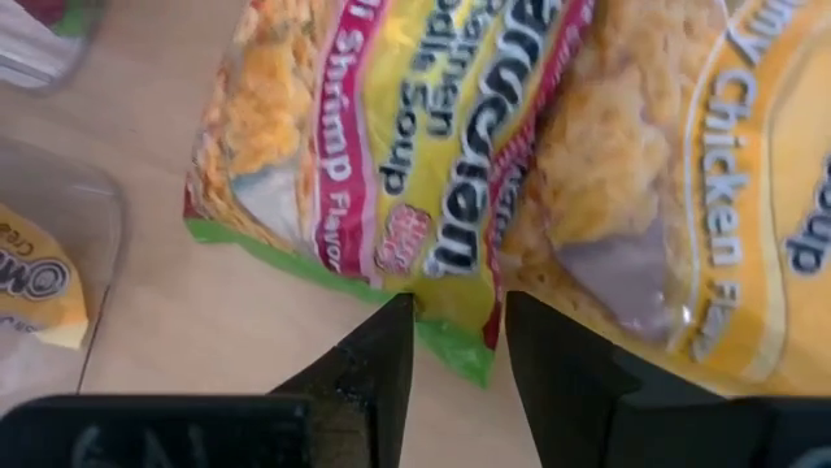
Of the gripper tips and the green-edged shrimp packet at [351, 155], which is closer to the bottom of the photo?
the gripper tips
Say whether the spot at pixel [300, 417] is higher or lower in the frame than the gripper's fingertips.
lower
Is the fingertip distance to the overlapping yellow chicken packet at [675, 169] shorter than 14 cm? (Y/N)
Y
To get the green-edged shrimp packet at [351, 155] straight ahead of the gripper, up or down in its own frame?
up
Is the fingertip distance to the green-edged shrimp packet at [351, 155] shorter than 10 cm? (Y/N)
Y
